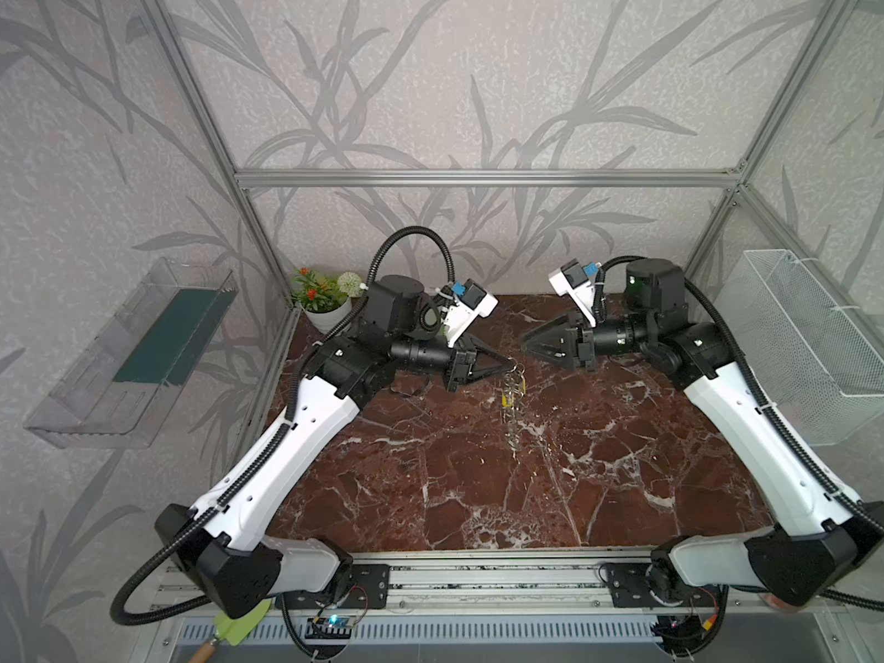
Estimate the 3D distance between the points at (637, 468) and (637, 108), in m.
0.778
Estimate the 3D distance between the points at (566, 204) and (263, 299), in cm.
86.3
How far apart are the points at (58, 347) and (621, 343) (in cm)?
78.5
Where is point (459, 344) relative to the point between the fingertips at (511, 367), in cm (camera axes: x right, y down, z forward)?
-7.6, -3.6, -5.7
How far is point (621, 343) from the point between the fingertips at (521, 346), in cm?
13.9
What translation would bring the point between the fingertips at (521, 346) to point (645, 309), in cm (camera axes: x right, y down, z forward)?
15.3, -5.1, -7.2
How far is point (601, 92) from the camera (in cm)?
84.3
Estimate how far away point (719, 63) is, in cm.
80.4
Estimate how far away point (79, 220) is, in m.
0.599
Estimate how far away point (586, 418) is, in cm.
97.6
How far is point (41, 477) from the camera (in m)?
0.550
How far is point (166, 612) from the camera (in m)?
0.426
